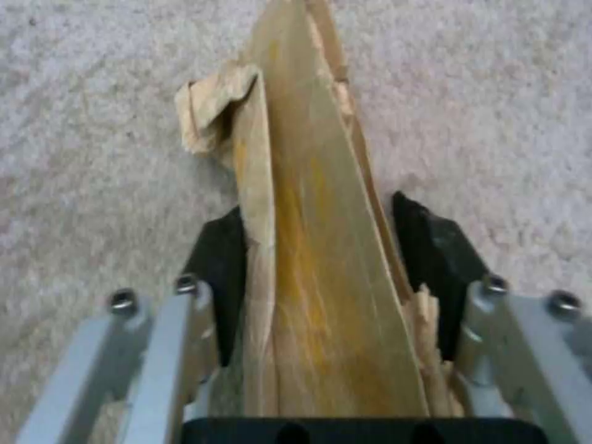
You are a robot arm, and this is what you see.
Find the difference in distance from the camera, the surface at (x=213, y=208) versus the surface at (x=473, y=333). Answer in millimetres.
Approximately 57 millimetres.
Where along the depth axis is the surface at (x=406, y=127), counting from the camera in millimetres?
Approximately 150 millimetres.
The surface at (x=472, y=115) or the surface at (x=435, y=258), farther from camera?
The surface at (x=472, y=115) is the farther one.
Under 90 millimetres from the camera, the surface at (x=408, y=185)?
Nope.
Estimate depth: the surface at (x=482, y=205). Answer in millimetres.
Somewhere near 143 millimetres.
